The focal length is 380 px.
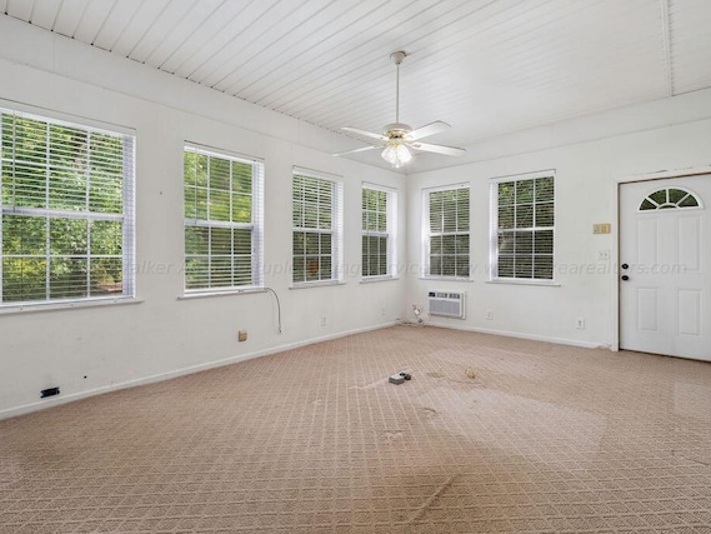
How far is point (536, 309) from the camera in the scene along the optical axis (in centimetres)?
532

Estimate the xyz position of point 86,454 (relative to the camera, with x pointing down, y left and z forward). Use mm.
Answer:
(1126, 1612, 2344)

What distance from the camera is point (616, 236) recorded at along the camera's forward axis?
4.66 meters

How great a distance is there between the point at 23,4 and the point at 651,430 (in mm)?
5343

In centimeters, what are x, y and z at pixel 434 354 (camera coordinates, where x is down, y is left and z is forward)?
(107, -97, 465)

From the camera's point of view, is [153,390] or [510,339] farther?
[510,339]

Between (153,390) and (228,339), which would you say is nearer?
(153,390)

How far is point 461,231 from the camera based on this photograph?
242 inches

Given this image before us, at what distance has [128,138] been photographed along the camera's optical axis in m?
3.58

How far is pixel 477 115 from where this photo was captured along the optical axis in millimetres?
4782

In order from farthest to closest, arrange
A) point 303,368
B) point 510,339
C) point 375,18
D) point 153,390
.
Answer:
point 510,339 → point 303,368 → point 153,390 → point 375,18

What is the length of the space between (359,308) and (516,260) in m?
2.47

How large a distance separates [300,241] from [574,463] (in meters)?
3.87

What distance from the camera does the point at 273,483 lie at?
2.02 m

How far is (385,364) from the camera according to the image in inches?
167

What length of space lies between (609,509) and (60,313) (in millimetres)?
3940

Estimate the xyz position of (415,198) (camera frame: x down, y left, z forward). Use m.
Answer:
(-1.21, -1.06, 6.72)

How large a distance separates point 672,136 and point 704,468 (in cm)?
376

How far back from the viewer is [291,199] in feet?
16.2

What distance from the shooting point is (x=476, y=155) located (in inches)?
231

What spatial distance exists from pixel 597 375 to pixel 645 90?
123 inches

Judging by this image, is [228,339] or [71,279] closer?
[71,279]

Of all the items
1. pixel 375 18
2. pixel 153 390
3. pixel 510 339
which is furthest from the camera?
pixel 510 339
